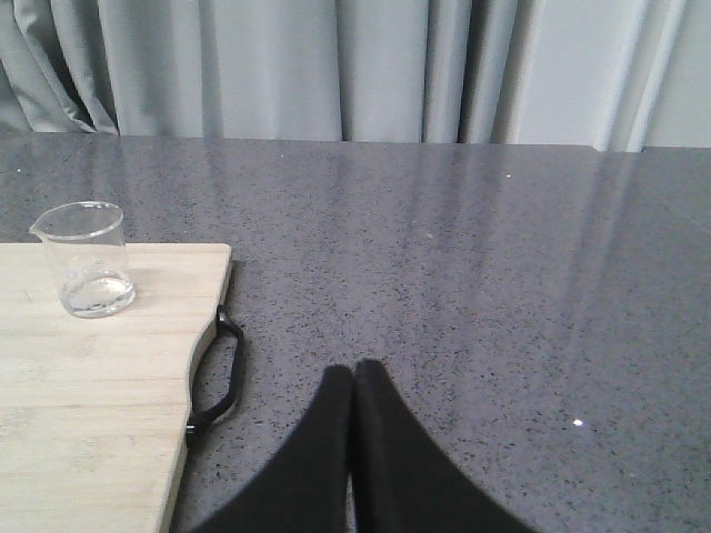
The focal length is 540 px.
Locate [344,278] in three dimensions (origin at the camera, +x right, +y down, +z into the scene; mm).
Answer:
(-12, 19, 445)

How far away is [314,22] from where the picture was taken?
2.224 ft

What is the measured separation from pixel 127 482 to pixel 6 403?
3.46 inches

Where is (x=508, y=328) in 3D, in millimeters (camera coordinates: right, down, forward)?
(108, 53, 394)

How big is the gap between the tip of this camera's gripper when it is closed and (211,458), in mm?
200

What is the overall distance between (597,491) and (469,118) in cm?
58.0

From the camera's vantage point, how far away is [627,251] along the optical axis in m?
0.503

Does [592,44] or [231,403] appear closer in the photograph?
[231,403]

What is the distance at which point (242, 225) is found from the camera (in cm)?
51.8

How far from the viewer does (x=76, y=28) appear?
0.650 m

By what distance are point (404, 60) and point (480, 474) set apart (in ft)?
1.837

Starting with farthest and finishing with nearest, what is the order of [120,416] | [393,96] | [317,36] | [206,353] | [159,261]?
1. [393,96]
2. [317,36]
3. [159,261]
4. [206,353]
5. [120,416]

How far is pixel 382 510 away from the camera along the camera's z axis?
6.7 centimetres

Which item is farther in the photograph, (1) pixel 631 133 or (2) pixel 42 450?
(1) pixel 631 133

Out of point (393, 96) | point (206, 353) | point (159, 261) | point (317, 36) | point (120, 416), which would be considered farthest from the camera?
point (393, 96)

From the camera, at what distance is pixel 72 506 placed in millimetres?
245

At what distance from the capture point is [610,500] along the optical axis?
27.5 cm

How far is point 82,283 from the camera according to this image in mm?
341

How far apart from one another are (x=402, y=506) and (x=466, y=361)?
30.4 centimetres

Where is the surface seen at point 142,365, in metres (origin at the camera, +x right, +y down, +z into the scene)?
(-0.125, 0.064, 0.316)

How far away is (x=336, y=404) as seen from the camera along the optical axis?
0.310 ft

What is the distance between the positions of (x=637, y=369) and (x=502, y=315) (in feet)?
0.306

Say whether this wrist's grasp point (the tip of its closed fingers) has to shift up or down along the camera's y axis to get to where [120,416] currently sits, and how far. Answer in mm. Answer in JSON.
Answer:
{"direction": "down", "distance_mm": 52}

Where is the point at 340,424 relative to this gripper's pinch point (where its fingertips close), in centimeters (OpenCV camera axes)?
(-0.4, -0.4, -2.9)

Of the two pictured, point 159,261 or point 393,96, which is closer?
point 159,261

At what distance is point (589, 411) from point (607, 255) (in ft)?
0.687

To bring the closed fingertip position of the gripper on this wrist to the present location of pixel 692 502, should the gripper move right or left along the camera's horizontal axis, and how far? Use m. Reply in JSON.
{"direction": "right", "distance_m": 0.167}
